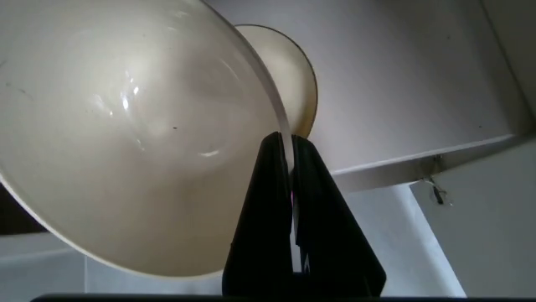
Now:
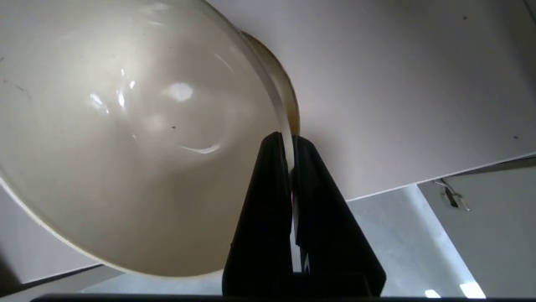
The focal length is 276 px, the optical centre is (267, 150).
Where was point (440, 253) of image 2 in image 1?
[430, 258]
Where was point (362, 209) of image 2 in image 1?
[358, 212]
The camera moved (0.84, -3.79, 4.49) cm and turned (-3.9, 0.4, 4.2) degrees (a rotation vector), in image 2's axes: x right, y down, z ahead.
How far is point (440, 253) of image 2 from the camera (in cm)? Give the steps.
In image 1: (430, 258)
Lens distortion: small
Corrected for the turn = (430, 258) rotated by (3.9, -0.4, -4.2) degrees = (430, 225)
Parallax in y = 225 - 253 = -28 px
Pixels from centre = 225 - 150 = 75 px
Depth = (focal length * move down - pixels from centre * move ahead) / parallax = (276 * (-3.79) - 75 * 4.49) / (-28) = (-1046.04 - 336.75) / (-28) = -1382.79 / (-28) = 49.4 cm
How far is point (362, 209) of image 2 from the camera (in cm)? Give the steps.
In image 1: (358, 212)
Lens distortion: small
Corrected for the turn = (358, 212) rotated by (3.9, -0.4, -4.2) degrees = (358, 186)
Parallax in y = 186 - 209 = -23 px
Pixels from centre = 186 - 150 = 36 px
Depth = (focal length * move down - pixels from centre * move ahead) / parallax = (276 * (-3.79) - 36 * 4.49) / (-23) = (-1046.04 - 161.64) / (-23) = -1207.68 / (-23) = 52.5 cm
